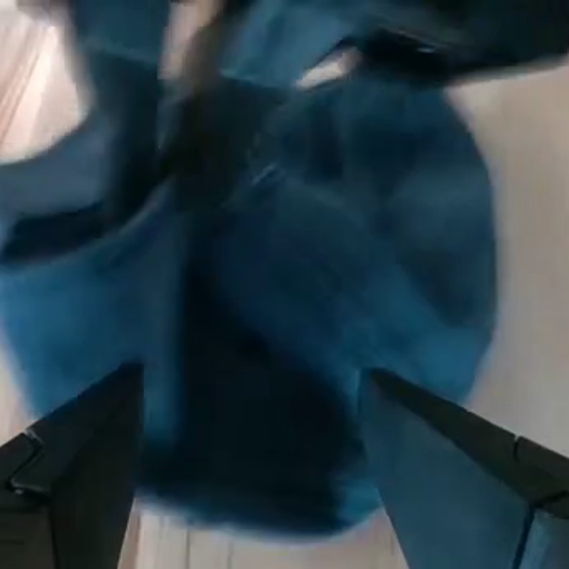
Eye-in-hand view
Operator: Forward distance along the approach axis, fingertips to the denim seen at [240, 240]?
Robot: 0.100 m
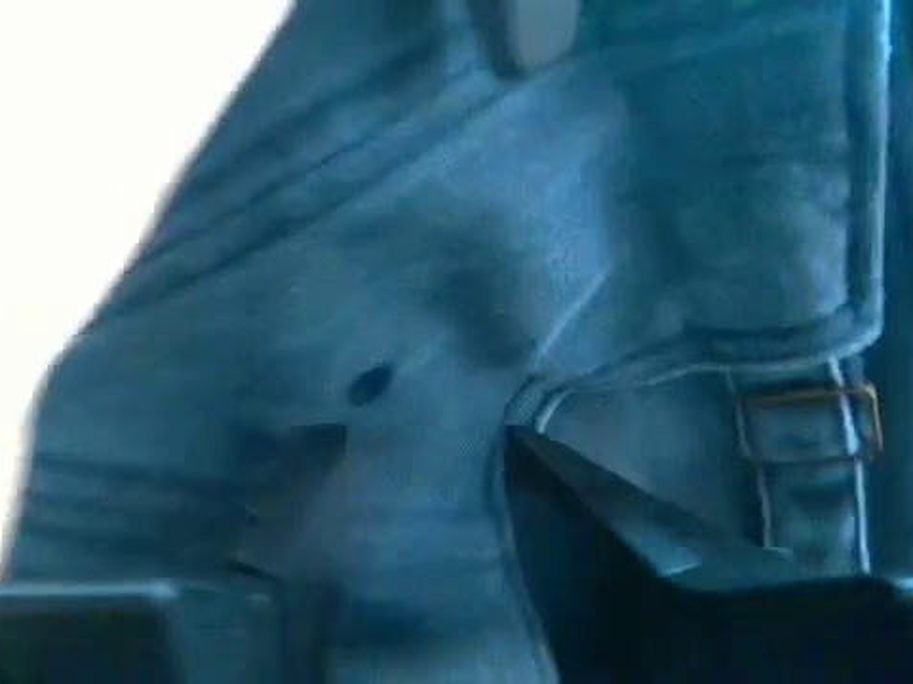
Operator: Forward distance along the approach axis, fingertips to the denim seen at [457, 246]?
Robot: 0.025 m
